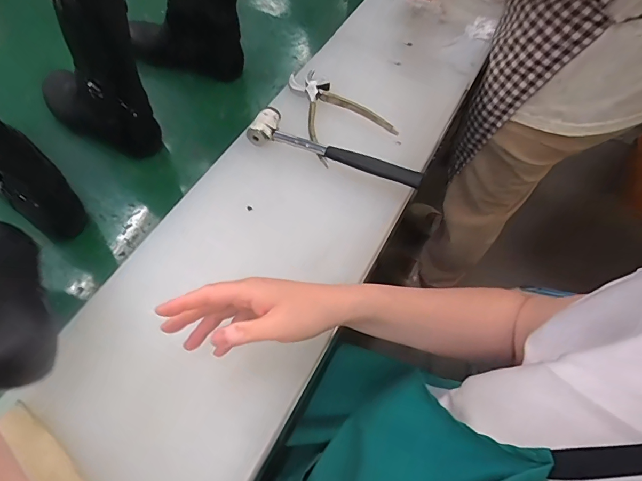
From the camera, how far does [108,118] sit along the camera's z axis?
0.56m

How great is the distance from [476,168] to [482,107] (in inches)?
5.43

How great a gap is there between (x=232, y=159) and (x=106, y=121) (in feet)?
0.62

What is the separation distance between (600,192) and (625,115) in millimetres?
1084

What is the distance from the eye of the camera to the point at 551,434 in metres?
0.26

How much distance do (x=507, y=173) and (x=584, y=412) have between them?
62.9 centimetres

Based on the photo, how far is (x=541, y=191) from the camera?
1.60 meters

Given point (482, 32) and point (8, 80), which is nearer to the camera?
point (482, 32)

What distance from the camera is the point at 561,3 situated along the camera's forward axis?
1.787 ft

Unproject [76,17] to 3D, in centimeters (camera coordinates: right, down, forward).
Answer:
(-25.9, -23.5, 42.7)

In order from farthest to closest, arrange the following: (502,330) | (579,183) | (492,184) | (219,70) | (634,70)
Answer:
(579,183), (492,184), (219,70), (634,70), (502,330)

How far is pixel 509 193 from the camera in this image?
2.790 feet

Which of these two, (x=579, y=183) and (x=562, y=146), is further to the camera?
(x=579, y=183)

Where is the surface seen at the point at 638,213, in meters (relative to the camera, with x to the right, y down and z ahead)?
(1.126, -0.099, 1.597)

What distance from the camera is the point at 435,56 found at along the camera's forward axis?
0.76 m

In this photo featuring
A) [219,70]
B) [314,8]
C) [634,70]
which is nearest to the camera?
[634,70]

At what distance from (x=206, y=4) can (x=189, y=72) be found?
137 mm

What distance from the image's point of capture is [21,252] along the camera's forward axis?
38.8 cm

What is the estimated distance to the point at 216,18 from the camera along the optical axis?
2.156ft

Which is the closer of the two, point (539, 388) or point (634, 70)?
point (539, 388)

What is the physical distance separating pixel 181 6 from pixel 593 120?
0.64 m

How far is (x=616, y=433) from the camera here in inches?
8.78

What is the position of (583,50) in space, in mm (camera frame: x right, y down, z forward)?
(334, -243, 568)
